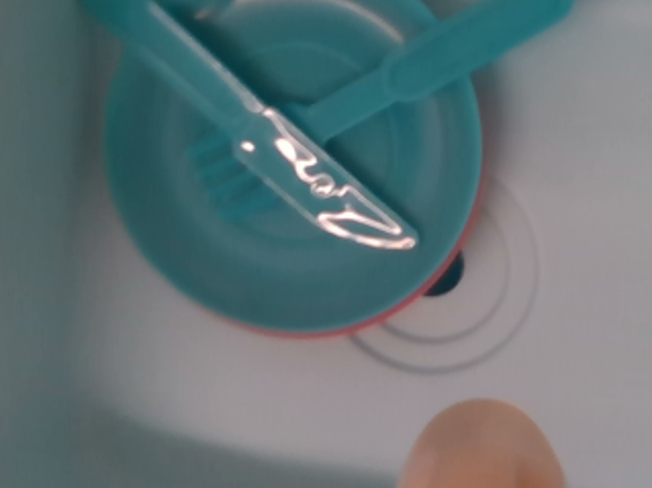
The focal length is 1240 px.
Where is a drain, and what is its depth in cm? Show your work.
Position in the image: (475, 307)
Endpoints: (404, 369), (530, 229)
Apparent size = √((530 − 404)² + (369 − 229)²) = 188 px
Real size ≈ 5.1 cm
Depth = focal length × real size / apparent size = 1240 × 5.1 / 188 = 33.6 cm
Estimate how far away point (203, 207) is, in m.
0.33
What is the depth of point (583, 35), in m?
0.32
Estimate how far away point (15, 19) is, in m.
0.29
